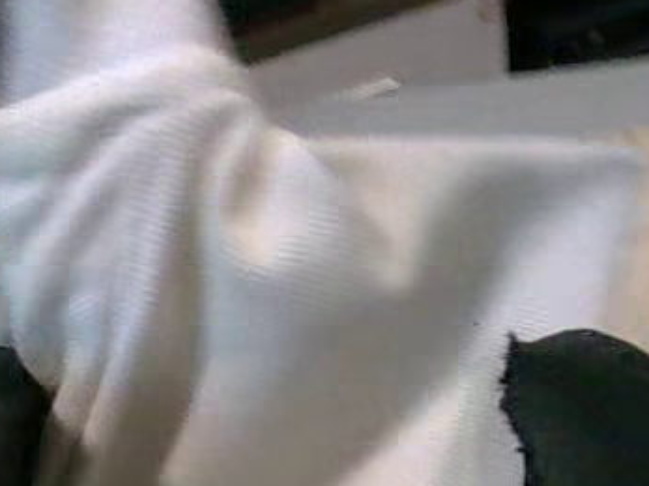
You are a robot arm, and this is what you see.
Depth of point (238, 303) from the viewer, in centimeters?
9 centimeters
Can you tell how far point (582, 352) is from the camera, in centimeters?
9 centimeters
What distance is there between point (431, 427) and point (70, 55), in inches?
3 inches
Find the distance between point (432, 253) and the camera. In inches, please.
4 inches
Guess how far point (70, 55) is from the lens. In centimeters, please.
9 centimeters
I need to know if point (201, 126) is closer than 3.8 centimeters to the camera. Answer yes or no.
no
